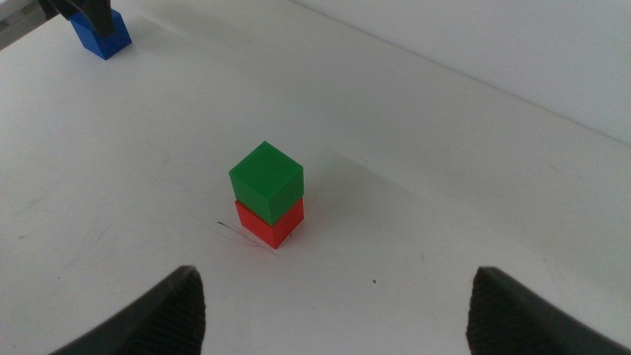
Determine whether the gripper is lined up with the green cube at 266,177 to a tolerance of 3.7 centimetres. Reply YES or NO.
NO

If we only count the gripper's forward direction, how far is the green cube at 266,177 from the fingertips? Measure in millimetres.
283

